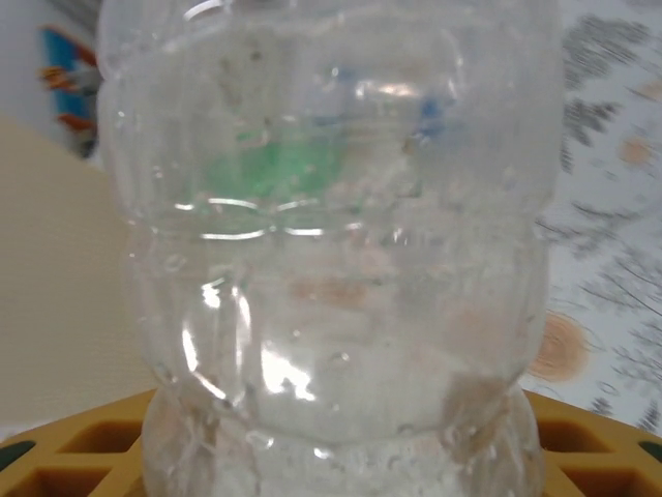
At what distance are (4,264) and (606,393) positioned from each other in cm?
35.7

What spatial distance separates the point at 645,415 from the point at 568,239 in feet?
0.338

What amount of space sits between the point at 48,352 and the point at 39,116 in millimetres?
501

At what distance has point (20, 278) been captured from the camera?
0.829ft

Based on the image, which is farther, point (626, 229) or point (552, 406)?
point (626, 229)

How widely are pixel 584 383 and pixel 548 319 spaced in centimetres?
3.9

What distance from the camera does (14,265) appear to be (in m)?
0.250

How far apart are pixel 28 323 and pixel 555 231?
345 millimetres

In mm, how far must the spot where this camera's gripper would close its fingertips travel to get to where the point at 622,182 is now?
246

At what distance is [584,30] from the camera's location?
286 mm

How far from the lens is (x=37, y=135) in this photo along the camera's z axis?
10.60 inches

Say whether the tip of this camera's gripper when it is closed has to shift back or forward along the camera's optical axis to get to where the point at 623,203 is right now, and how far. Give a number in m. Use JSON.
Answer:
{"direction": "forward", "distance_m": 0.150}

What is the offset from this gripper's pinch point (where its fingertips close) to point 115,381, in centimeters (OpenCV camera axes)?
(-17.8, 7.6, 23.8)

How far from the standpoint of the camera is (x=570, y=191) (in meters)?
0.261

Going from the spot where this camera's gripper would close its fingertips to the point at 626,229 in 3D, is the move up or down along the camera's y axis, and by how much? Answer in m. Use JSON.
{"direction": "up", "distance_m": 0.045}

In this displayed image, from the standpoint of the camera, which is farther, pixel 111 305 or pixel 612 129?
pixel 111 305

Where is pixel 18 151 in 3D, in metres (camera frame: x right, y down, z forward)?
(-0.197, -0.060, 0.253)

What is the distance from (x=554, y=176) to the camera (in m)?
0.267

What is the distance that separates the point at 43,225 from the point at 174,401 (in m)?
0.245

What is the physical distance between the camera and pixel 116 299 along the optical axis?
1.023 ft

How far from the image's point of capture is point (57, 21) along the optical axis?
61.8 centimetres

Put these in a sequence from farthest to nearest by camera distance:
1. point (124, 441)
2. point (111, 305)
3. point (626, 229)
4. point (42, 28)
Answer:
point (42, 28) → point (111, 305) → point (626, 229) → point (124, 441)

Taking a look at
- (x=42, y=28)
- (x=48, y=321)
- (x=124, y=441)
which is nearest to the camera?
(x=124, y=441)

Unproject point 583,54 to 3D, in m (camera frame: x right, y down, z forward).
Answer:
(0.176, -0.135, 0.282)

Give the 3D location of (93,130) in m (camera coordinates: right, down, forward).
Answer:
(-0.404, -0.197, 0.684)

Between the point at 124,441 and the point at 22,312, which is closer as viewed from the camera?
the point at 124,441

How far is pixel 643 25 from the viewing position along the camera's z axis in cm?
26.7
